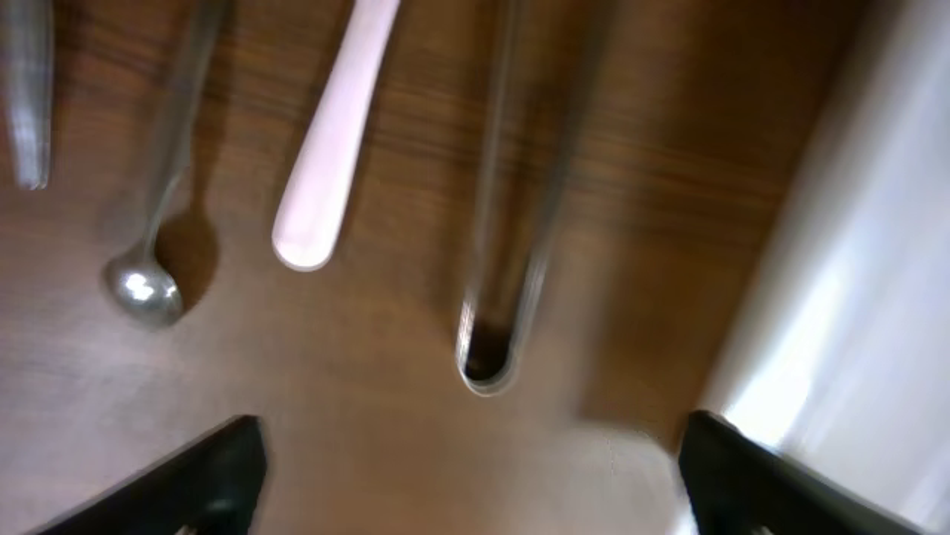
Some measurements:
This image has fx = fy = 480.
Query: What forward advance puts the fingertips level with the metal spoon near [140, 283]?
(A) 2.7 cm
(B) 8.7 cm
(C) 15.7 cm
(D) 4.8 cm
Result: (B)
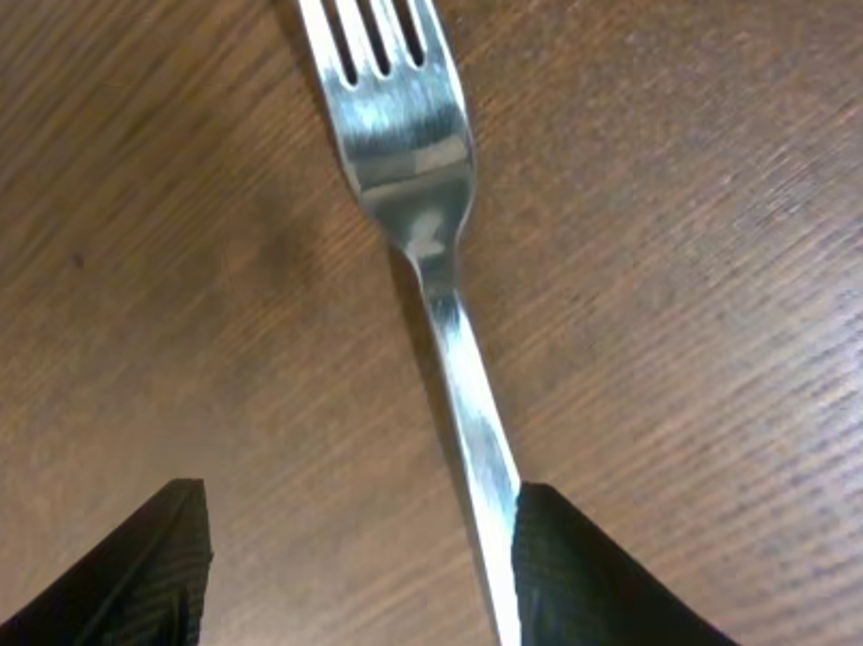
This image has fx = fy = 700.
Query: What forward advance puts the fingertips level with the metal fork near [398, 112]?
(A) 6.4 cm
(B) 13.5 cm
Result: (A)
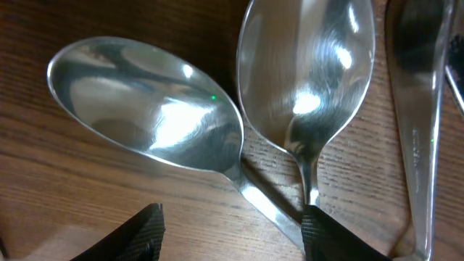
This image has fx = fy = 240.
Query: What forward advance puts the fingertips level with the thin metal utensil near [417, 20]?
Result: 0.9 cm.
